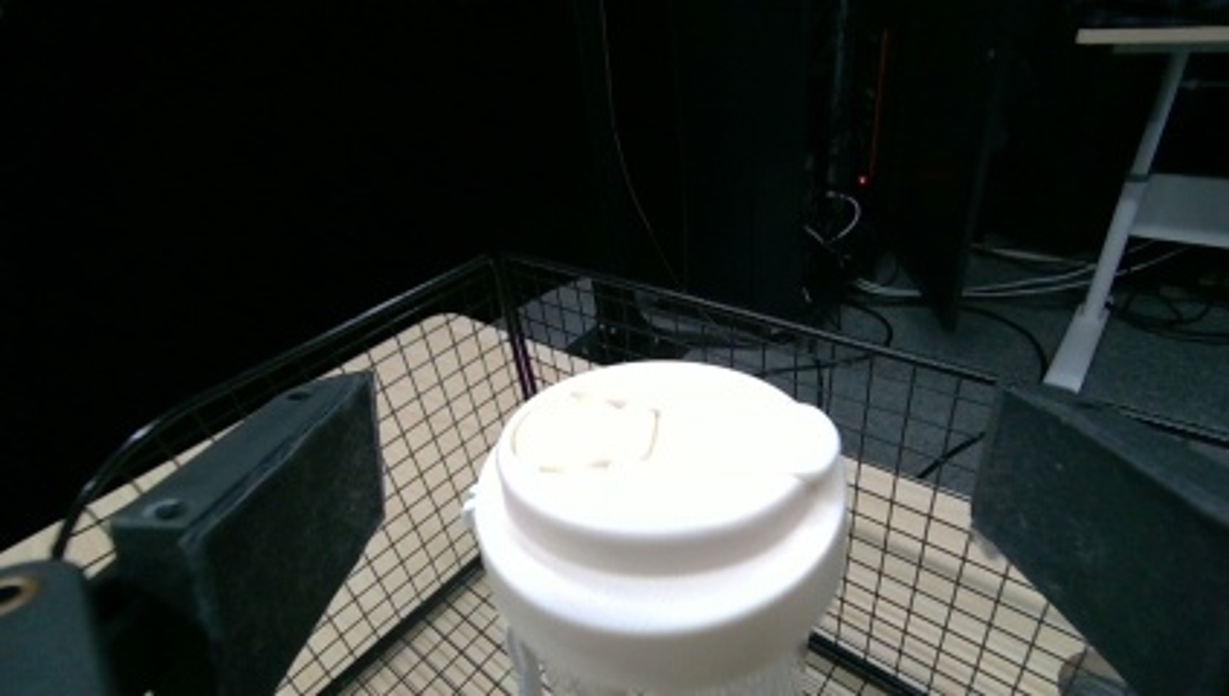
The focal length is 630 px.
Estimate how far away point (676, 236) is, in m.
1.706
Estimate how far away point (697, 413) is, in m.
0.147
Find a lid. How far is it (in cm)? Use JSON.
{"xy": [668, 479], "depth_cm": 12.9}
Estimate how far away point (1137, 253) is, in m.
1.716
